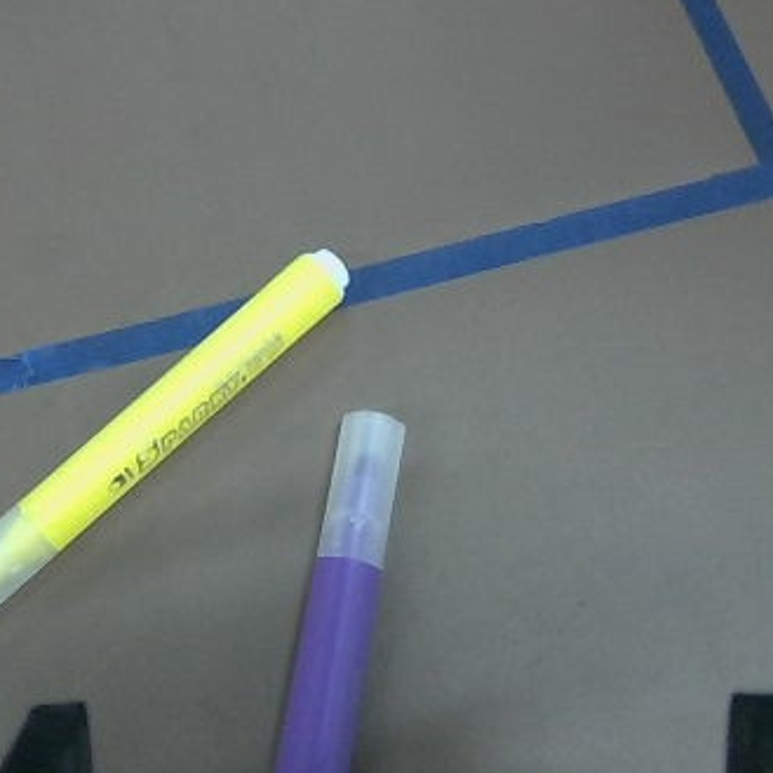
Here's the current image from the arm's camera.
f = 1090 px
- the yellow pen target offset from fingertips: 0.052 meters to the left, 0.025 meters up, 0.096 meters forward
